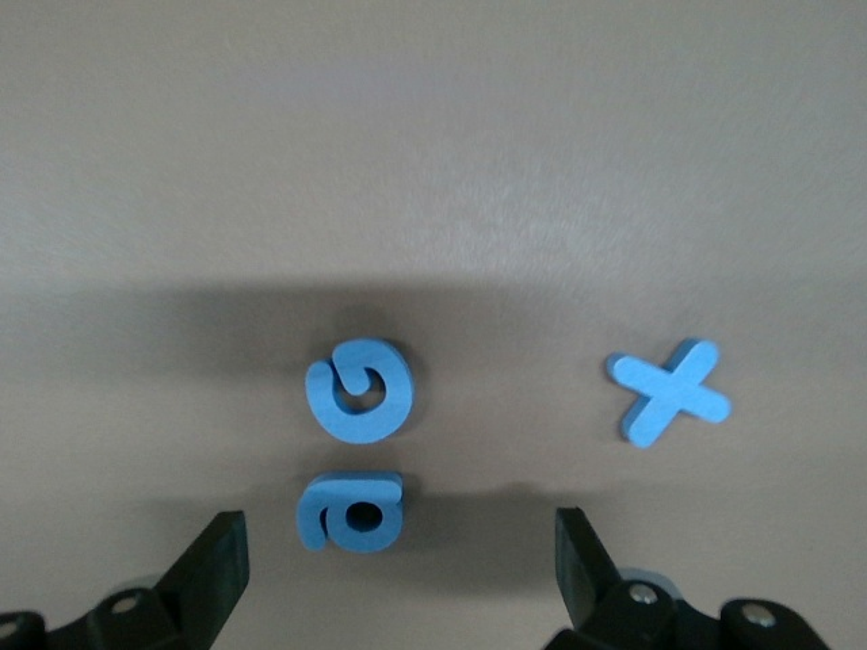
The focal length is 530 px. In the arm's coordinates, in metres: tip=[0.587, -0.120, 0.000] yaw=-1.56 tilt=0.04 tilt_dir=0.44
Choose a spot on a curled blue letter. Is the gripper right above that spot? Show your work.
Curled blue letter: pixel (350, 508)
Spot straight below the gripper: (401, 517)
Error right in the picture ~ -0.016 m
Error up in the picture ~ 0.002 m
Picture right, in the arm's axes = (cos(yaw), sin(yaw)) = (cos(-1.56), sin(-1.56)) = (0.011, -1.000)
Picture up, in the arm's axes = (-sin(yaw), cos(yaw)) = (1.000, 0.011)
Move = error right * picture right + error up * picture up = -0.016 * (0.011, -1.000) + 0.002 * (1.000, 0.011) = (0.002, 0.016) m
New position = tip + move = (0.587, -0.120) + (0.002, 0.016) = (0.589, -0.104) m
Length of the move = sqrt(0.002**2 + 0.016**2) = 0.016 m
Lined up (within 0.02 m)? 0.016 < 0.02, so yes
